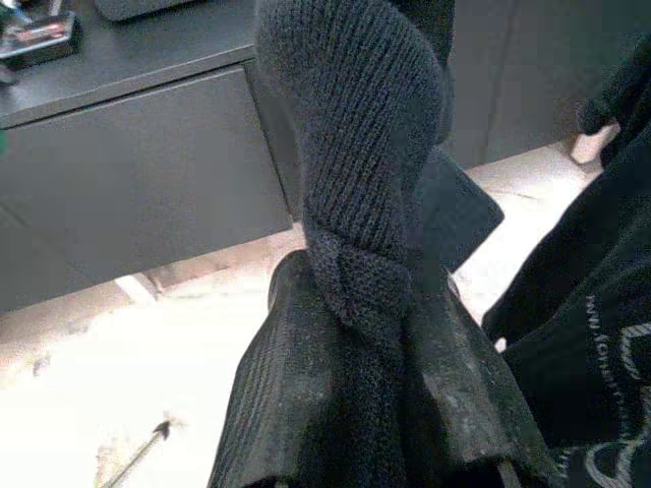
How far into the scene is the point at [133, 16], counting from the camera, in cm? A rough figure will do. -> 54
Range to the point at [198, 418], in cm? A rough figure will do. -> 80
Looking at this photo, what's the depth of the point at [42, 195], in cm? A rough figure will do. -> 55
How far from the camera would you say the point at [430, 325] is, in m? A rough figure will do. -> 0.06
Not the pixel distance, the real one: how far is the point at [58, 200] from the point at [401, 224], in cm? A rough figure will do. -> 63
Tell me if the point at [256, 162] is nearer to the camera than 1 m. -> Yep
